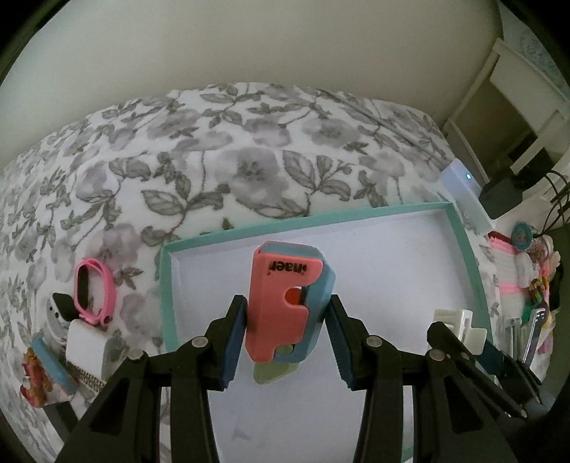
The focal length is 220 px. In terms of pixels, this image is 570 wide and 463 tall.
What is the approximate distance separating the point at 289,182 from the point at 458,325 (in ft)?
0.655

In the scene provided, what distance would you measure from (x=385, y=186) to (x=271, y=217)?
0.431 feet

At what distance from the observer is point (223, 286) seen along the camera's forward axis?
166 mm

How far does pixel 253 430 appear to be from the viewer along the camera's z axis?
125 mm

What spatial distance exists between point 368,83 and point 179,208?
396 millimetres

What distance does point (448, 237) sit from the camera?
20.3 cm

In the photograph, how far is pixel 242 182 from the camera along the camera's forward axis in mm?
206

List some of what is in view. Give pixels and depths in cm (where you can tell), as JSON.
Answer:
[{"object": "pink-and-blue plastic utility cutter", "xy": [285, 310], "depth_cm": 10.0}, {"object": "pink silicone wristband", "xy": [93, 292]}]

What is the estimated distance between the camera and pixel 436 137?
0.953 feet

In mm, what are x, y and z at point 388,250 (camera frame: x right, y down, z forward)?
(99, 5, 191)

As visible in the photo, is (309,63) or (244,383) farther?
(309,63)

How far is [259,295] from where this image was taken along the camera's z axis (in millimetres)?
99

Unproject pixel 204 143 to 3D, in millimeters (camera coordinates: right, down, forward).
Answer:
(-92, -116, 221)

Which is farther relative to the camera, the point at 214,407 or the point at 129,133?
the point at 129,133

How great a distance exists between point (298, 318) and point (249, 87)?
0.336m

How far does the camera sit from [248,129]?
235 mm

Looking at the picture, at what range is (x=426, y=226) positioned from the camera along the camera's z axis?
0.680 ft

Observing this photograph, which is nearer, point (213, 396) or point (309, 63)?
point (213, 396)
